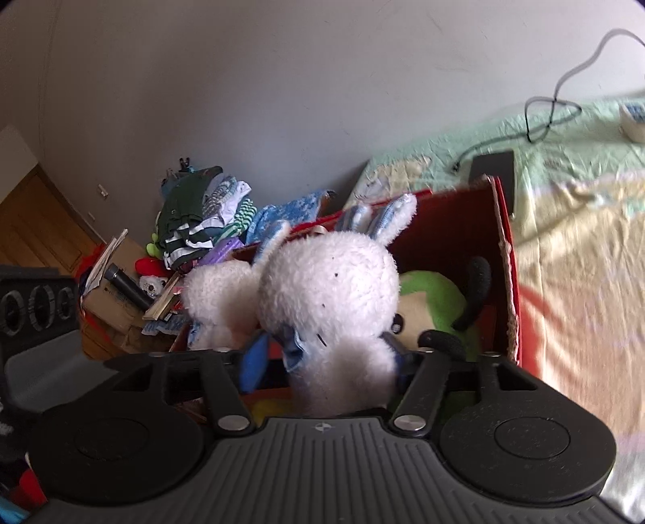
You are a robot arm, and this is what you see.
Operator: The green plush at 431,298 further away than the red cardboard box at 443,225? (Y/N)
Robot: N
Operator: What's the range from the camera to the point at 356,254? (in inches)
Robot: It's roughly 5.0 inches from the lens.
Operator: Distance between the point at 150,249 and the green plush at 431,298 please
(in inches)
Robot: Somewhere around 41.2 inches.
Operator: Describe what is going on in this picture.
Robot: A black gripper is in front of a red box holding soft toys, including a fluffy white bunny. A bed with a pale patterned sheet is on the right, and a pile of clothes and assorted items sits on the left. A plain wall and part of a wooden door are in the background.
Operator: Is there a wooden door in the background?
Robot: Yes, part of a brown wooden door shows on the left side.
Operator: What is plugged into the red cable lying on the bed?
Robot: The cable on the bed is grey, not red, and what it plugs into isn't clear.
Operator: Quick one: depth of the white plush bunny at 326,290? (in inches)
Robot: About 4.7 inches.
